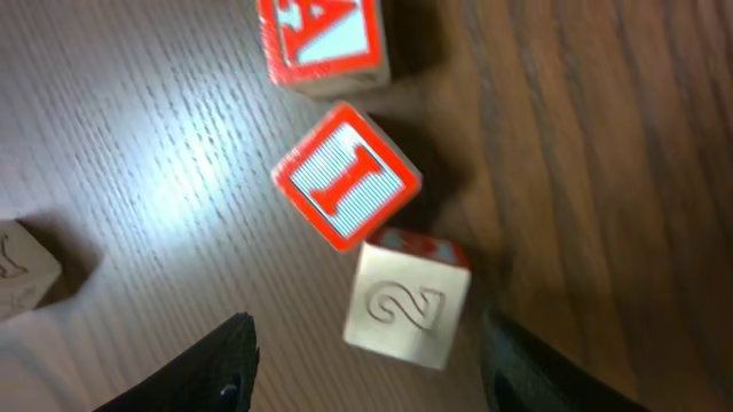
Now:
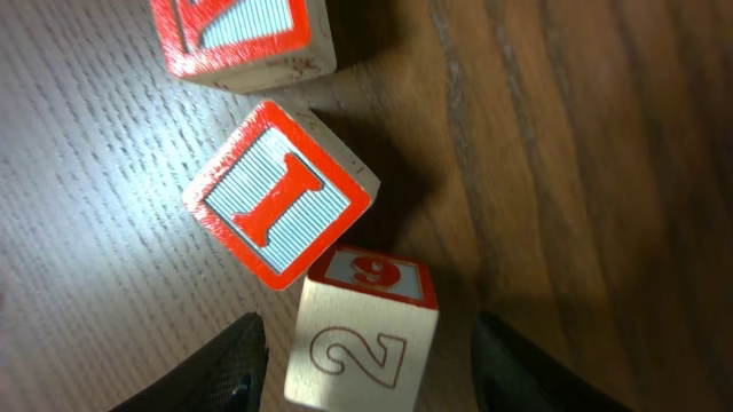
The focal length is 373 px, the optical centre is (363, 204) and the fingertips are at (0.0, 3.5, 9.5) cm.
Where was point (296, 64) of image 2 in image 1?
[361, 77]
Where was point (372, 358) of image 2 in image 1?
[416, 308]
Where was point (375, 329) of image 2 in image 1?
[418, 284]
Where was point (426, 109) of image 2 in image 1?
[462, 115]
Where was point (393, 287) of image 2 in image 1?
[432, 253]
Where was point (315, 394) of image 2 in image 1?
[370, 338]
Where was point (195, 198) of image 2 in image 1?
[280, 176]
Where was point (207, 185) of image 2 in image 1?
[291, 166]
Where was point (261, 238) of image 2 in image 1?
[331, 209]
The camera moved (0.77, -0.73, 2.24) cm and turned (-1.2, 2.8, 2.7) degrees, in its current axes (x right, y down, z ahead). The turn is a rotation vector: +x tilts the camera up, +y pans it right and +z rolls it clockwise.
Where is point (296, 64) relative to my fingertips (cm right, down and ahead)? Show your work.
Match in image 1: (361, 77)
Lens distortion: small
Without the rotation = (361, 77) rotated by (1.2, -2.8, -2.7) degrees = (336, 69)
Disparity in x = 336 - 296 = 40 px
Pixels from centre = 336 - 363 = -27 px
Depth = (focal length * move right - pixels from centre * move ahead) / disparity = (373 * 0.77 - (-27) * 2.24) / 40 = (287.21 - (-60.48)) / 40 = 347.69 / 40 = 8.7 cm
Right of the camera = (x - centre x) * depth / focal length = (296 - 363) * 8.7 / 373 = -1.6 cm
Down from the camera = (y - centre y) * depth / focal length = (64 - 204) * 8.7 / 373 = -3.3 cm
Offset = (right, down, depth) - fingertips = (-1.6, -3.3, 8.7) - (0.0, 3.5, 9.5) = (-1.6, -6.8, -0.8) cm
Between the fingers? no
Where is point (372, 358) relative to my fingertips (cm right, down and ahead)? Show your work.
Match in image 1: (416, 308)
Lens distortion: small
Without the rotation = (416, 308) rotated by (1.2, -2.8, -2.7) degrees = (402, 297)
Disparity in y = 297 - 358 = -61 px
Pixels from centre = 297 - 204 = 93 px
Depth = (focal length * move down - pixels from centre * move ahead) / disparity = (373 * (-0.73) - 93 * 2.24) / (-61) = (-272.29 - 208.32) / (-61) = -480.61 / (-61) = 7.9 cm
Right of the camera = (x - centre x) * depth / focal length = (372 - 363) * 7.9 / 373 = 0.2 cm
Down from the camera = (y - centre y) * depth / focal length = (358 - 204) * 7.9 / 373 = 3.3 cm
Offset = (right, down, depth) - fingertips = (0.2, 3.3, 7.9) - (0.0, 3.5, 9.5) = (0.2, -0.2, -1.6) cm
Between the fingers? yes
